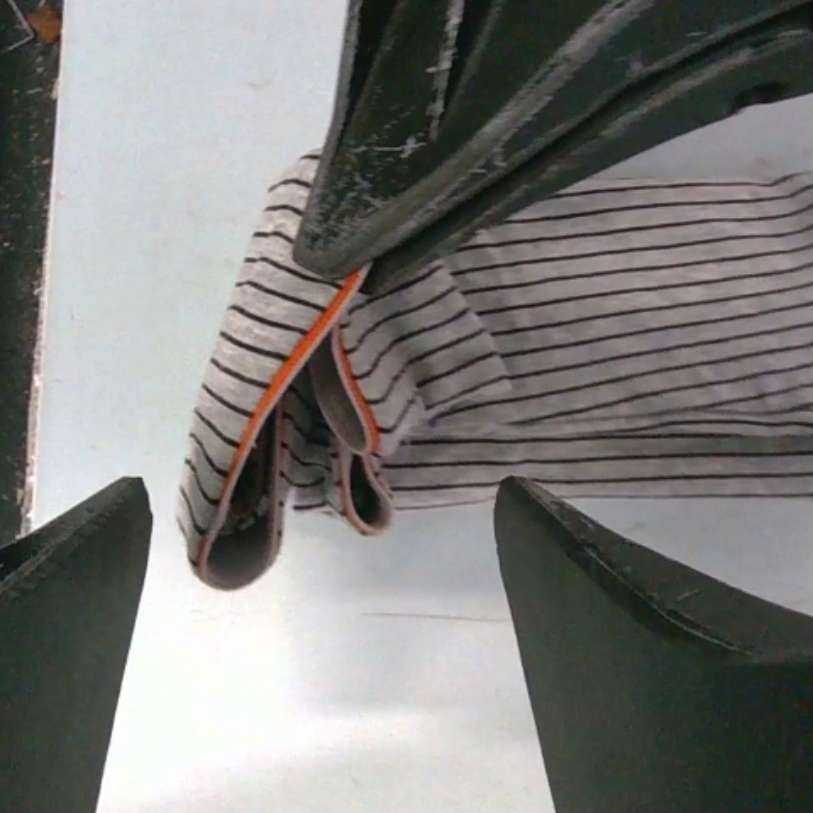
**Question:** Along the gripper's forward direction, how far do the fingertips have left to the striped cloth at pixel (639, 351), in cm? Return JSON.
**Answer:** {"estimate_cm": 6.3}

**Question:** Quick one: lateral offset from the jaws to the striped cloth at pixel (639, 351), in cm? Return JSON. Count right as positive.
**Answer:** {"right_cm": 9.0}

